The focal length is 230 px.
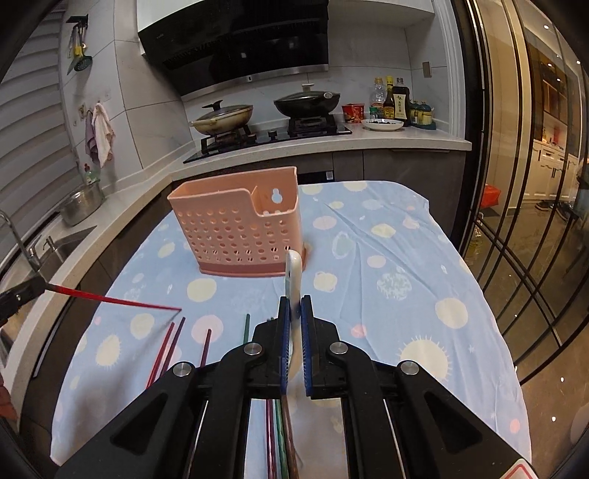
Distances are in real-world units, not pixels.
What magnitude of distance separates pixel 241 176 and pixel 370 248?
0.762 feet

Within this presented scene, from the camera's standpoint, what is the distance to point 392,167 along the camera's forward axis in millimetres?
826

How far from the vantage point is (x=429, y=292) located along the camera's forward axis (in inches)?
10.81

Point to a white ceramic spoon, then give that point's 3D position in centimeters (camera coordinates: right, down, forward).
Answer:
(294, 275), at (-0.1, 1.4, 11.2)

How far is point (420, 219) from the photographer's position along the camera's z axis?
1.357 feet

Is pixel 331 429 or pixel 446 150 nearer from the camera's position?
pixel 331 429

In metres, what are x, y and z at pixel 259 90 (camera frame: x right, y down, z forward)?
(-0.213, -0.928, 1.102)

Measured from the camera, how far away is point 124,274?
398 mm

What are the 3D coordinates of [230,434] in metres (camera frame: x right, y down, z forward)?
(-0.015, 0.043, 0.038)

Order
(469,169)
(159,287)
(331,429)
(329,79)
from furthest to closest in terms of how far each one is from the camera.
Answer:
(329,79) → (469,169) → (159,287) → (331,429)

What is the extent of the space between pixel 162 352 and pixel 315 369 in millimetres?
283

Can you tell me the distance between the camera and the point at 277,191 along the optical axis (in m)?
0.34

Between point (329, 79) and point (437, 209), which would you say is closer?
point (437, 209)

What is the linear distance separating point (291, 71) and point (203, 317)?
1.30m

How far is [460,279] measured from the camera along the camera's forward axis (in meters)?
0.28

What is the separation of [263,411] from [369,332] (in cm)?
14.9

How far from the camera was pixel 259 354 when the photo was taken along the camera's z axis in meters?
0.07

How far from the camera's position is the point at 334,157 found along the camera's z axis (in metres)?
0.81
